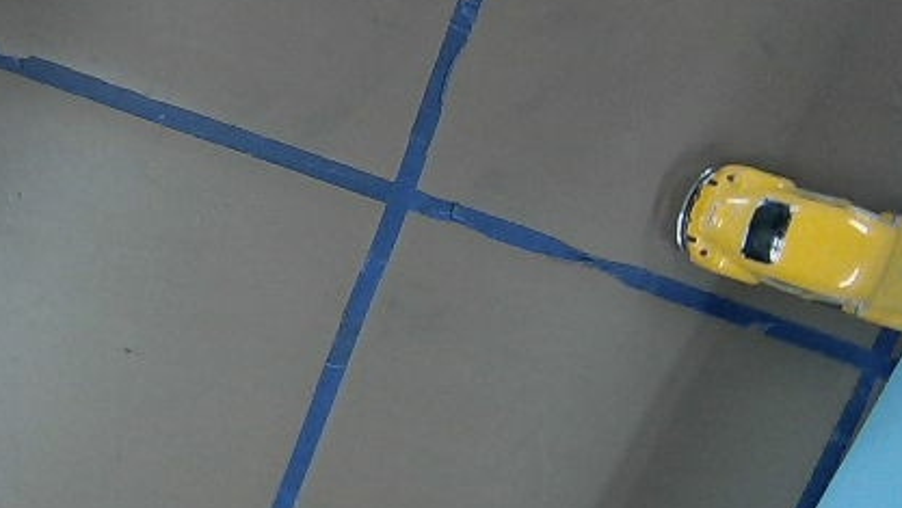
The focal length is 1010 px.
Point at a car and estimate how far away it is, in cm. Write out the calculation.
Pixel: (755, 230)
Edge pixels: (797, 295), (828, 198)
Apparent size = sqrt((828 - 797)^2 + (295 - 198)^2) = 102 px
Actual size: about 4.2 cm
Distance = focal length * actual size / apparent size = 1010 * 4.2 / 102 = 41.6 cm
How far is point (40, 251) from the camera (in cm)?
45.7
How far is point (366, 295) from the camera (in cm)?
46.1
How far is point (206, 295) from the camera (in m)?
0.461
